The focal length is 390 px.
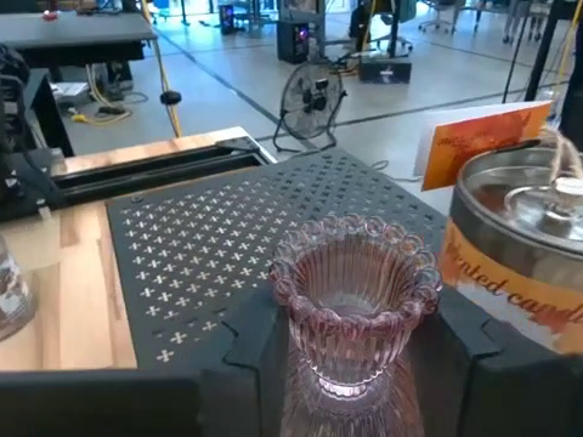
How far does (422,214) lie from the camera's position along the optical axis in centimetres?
28.7

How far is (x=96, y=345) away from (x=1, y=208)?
0.292 m

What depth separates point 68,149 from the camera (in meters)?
1.473

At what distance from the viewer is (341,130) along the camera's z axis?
310.7cm

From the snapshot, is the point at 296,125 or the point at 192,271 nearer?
the point at 192,271

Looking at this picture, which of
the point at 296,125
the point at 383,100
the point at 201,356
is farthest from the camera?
the point at 383,100

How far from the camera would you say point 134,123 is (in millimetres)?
3317

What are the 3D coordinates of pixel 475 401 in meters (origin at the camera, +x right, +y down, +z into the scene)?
(0.028, 0.028, 0.059)

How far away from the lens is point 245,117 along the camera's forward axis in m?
3.401

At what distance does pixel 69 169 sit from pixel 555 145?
69.5cm

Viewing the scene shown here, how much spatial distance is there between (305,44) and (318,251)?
5.241 meters

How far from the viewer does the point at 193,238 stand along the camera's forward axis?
26.8 centimetres

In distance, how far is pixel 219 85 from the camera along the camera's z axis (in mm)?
4161

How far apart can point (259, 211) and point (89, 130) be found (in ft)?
11.140

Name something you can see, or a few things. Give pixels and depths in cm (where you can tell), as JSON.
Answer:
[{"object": "pink ribbed glass holder", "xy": [355, 305]}, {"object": "orange candle tin", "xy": [562, 260], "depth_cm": 10.9}]

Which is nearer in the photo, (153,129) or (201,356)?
(201,356)

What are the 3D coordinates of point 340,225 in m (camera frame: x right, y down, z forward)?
(0.013, 0.002, 0.105)

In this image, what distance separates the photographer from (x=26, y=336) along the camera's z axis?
1.231 ft
